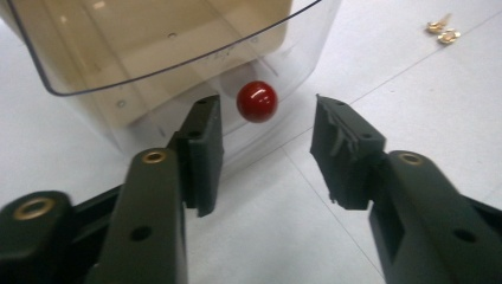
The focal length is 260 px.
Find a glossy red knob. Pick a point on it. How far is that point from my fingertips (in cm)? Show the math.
Where the fingertips would meet: pixel (262, 130), depth ≈ 10.8 cm
Glossy red knob: pixel (257, 97), depth ≈ 12.2 cm
Ahead = object depth - fingertip depth = 12.2 - 10.8 = 1.4 cm
Right of the fingertips ≈ -0.2 cm
Down from the fingertips ≈ -1.6 cm
Straight-line distance = √(ahead² + right² + down²) = √(1.4² + (-0.2)² + (-1.6)²) = 2.1 cm
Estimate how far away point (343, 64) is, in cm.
19.3
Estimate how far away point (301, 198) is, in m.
0.145
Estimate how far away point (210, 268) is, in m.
0.127
